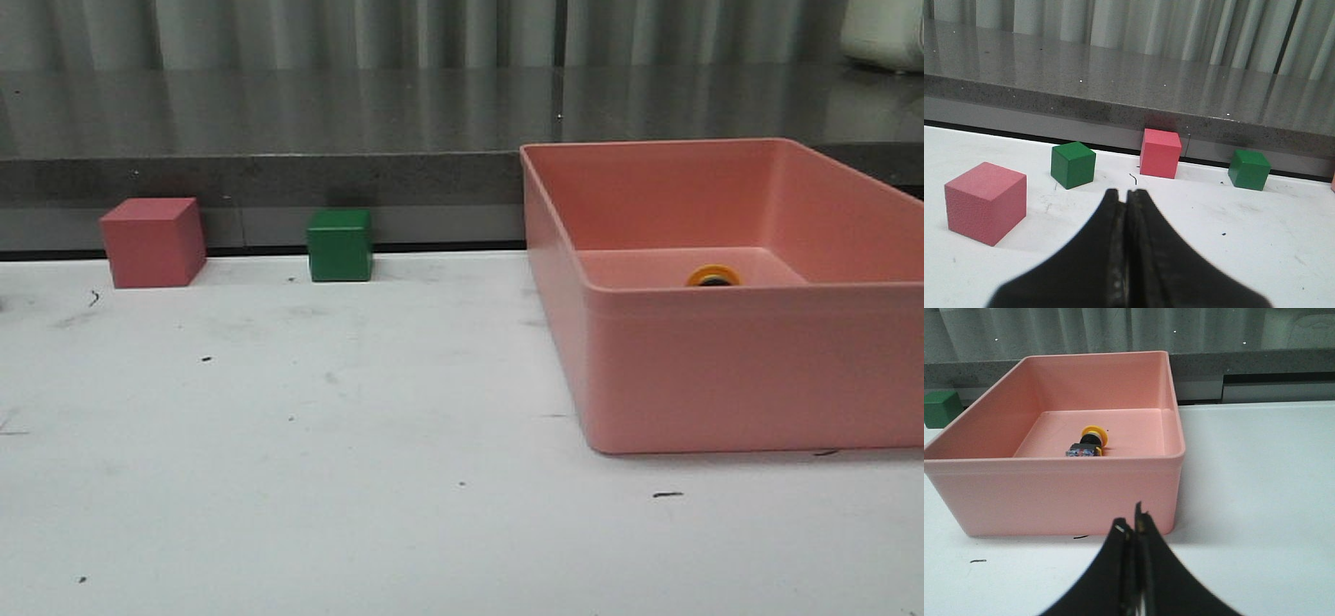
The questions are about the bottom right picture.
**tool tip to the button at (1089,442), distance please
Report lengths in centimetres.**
31.6

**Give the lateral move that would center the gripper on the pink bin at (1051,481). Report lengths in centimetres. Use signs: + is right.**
-7.1

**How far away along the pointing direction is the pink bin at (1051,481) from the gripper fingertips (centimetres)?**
15.5

